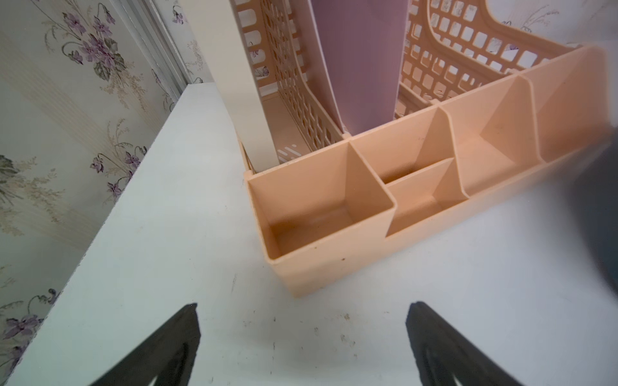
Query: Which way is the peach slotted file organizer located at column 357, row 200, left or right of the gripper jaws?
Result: Right, judging by the image.
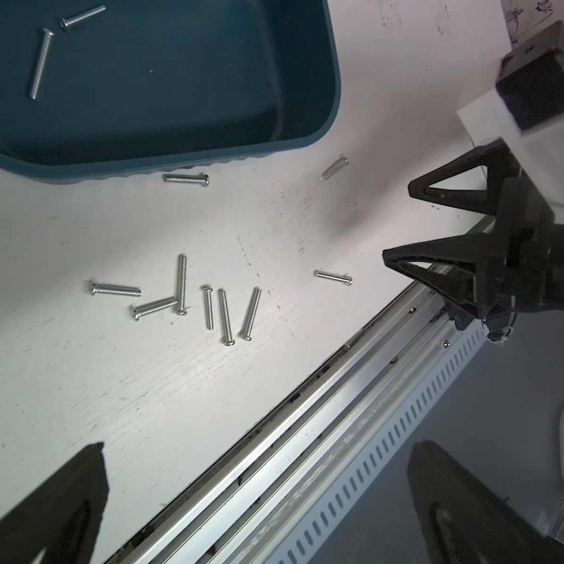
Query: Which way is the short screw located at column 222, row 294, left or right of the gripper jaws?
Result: Left, judging by the image.
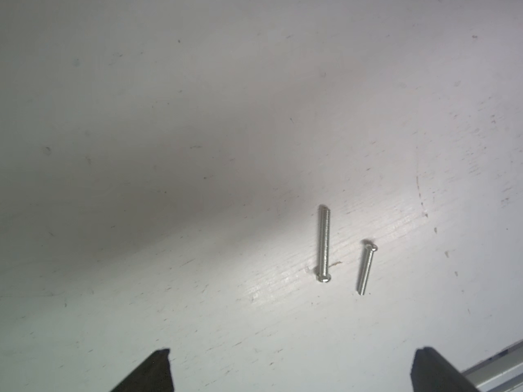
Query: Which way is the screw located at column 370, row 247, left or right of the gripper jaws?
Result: Right, judging by the image.
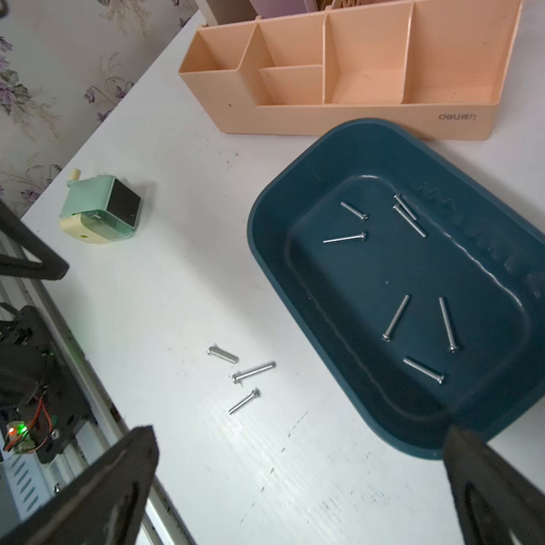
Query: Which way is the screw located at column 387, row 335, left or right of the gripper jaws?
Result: Right, judging by the image.
